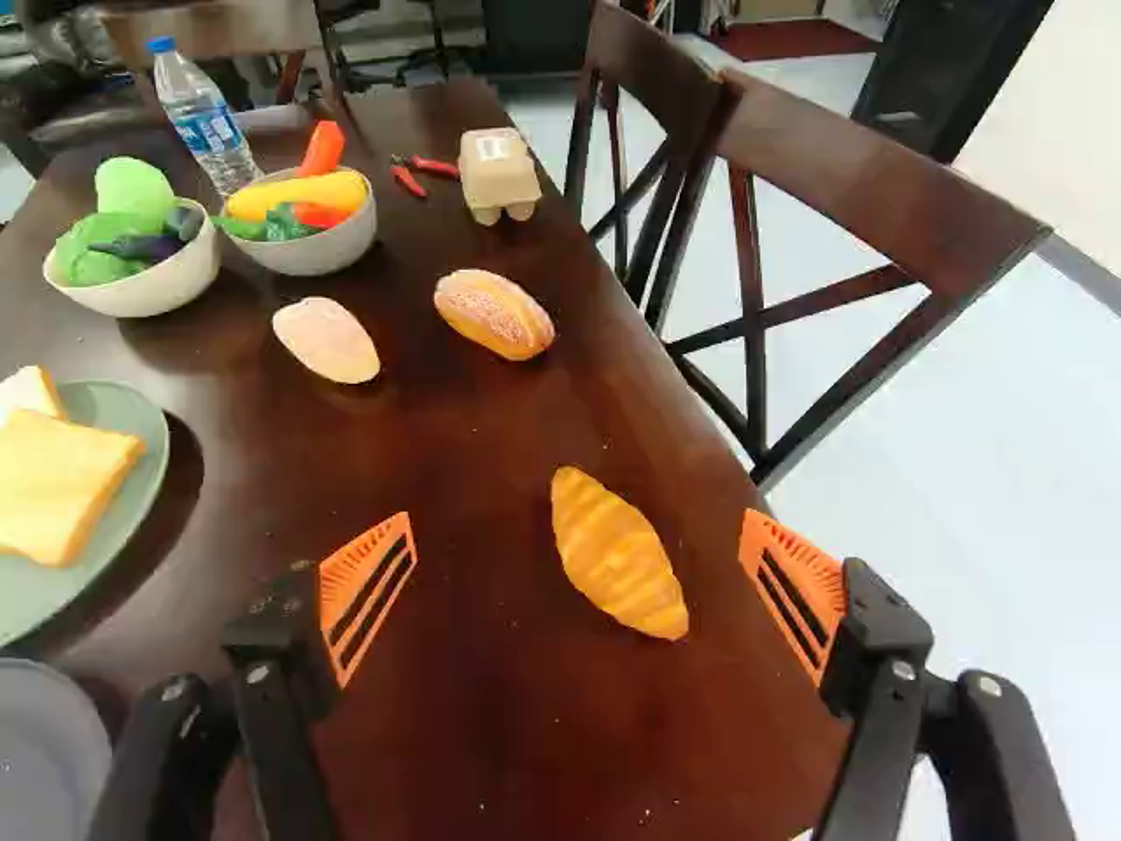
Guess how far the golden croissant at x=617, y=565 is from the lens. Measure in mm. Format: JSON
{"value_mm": 274}
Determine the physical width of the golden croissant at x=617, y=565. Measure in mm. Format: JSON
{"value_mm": 66}
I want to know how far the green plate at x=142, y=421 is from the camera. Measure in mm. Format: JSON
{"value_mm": 353}
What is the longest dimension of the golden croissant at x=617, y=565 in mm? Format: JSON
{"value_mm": 133}
